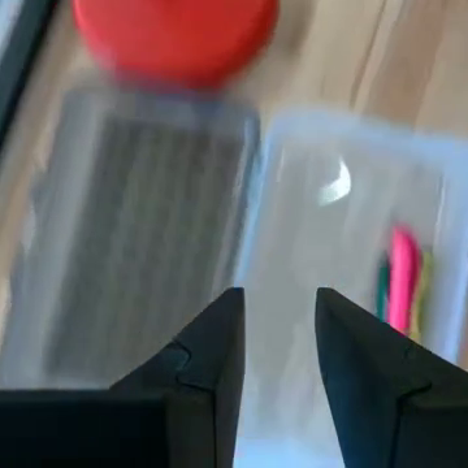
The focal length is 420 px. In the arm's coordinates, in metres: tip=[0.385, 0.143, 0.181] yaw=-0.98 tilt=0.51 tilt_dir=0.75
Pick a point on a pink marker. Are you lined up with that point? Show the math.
Pink marker: pixel (404, 252)
Where the gripper would land: (286, 305)
Error right in the picture ~ 0.076 m
Error up in the picture ~ 0.033 m
Picture right, in the arm's axes = (cos(yaw), sin(yaw)) = (cos(-0.98), sin(-0.98)) = (0.557, -0.830)
Picture up, in the arm's axes = (-sin(yaw), cos(yaw)) = (0.830, 0.557)
Move = error right * picture right + error up * picture up = 0.076 * (0.557, -0.830) + 0.033 * (0.830, 0.557) = (0.070, -0.045) m
Goal = tip + move = (0.385, 0.143) + (0.070, -0.045) = (0.455, 0.098) m
Length of the move = sqrt(0.070**2 + (-0.045)**2) = 0.083 m
Lined up (within 0.02 m)? 0.083 >= 0.02, so no
